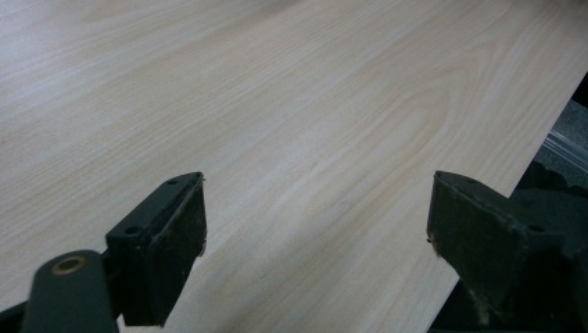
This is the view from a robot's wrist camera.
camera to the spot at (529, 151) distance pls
17.3 cm
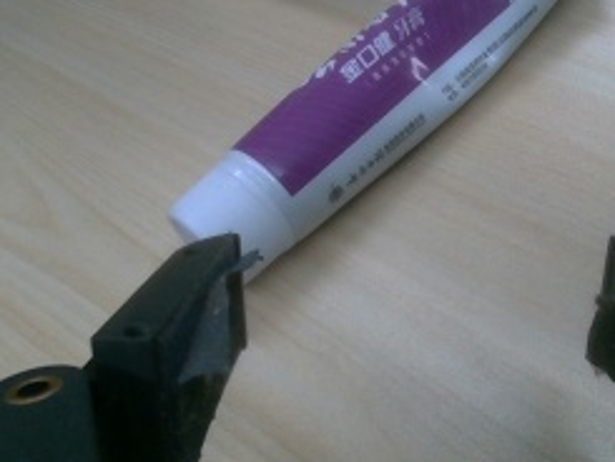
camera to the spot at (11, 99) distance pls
21.5 cm
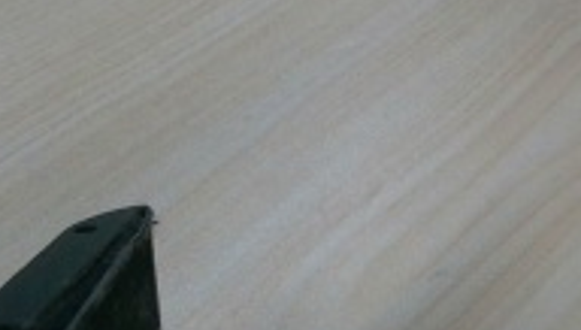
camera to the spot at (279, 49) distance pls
16.6 cm
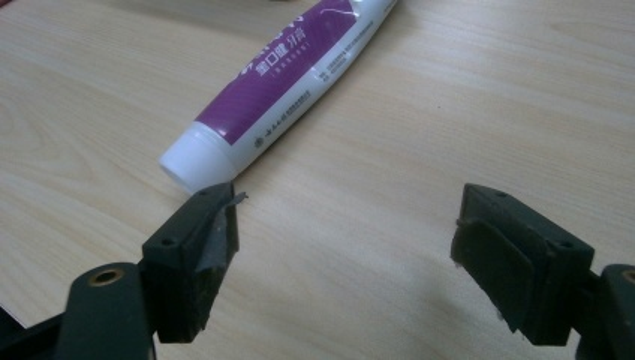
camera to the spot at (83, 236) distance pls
14.8 cm
